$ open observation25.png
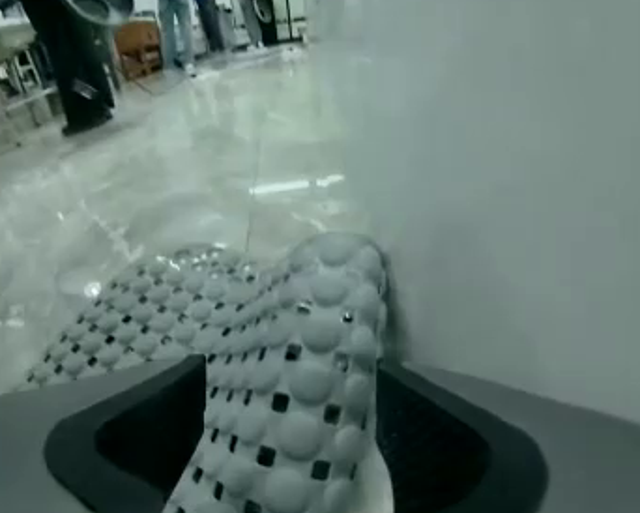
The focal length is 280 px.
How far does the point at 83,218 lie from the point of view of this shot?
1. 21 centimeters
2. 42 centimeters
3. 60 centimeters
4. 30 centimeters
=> 2
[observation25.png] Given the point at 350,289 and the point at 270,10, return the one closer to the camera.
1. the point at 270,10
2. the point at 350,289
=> 2
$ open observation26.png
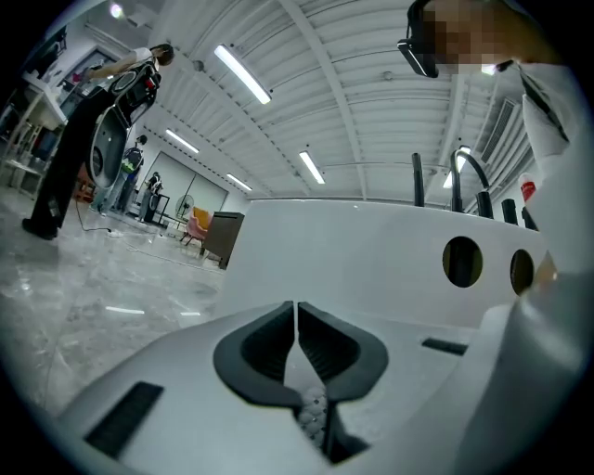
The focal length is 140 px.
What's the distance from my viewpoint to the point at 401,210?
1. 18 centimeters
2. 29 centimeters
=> 2
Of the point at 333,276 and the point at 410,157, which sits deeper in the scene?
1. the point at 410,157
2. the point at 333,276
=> 1
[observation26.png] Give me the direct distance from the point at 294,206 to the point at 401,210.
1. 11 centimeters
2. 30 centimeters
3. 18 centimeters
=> 2
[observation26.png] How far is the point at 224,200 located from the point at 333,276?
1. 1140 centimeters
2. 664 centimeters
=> 2
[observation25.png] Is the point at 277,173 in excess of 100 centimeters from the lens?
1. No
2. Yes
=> 1
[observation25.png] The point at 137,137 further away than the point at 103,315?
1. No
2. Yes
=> 2
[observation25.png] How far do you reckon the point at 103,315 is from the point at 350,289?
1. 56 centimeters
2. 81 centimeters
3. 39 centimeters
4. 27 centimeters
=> 4
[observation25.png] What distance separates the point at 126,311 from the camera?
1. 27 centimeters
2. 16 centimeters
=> 1
